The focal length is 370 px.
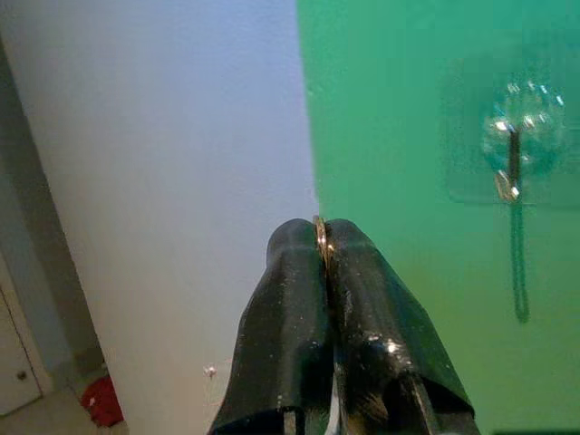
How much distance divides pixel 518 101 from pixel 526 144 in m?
0.017

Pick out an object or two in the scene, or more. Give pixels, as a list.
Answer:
- thin metal ring (320,233)

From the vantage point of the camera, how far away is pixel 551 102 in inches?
5.27

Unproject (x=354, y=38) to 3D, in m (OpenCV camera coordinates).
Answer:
(0.032, -0.088, 0.184)

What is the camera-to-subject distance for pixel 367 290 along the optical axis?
2.58 inches

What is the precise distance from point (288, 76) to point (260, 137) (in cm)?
5.1

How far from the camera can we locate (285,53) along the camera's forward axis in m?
0.227

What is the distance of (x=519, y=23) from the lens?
134 mm

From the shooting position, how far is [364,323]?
61mm

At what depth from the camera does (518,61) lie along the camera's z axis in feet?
0.449

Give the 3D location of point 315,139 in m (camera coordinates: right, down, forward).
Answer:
(0.016, -0.045, 0.225)

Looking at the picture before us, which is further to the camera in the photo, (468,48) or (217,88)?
(217,88)

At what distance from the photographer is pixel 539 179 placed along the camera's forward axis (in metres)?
0.142

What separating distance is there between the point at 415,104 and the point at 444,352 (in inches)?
5.28

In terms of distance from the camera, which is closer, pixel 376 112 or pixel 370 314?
pixel 370 314

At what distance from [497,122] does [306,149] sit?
11.3 cm

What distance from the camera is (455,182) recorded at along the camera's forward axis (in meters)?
0.165

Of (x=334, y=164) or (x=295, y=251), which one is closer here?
(x=295, y=251)
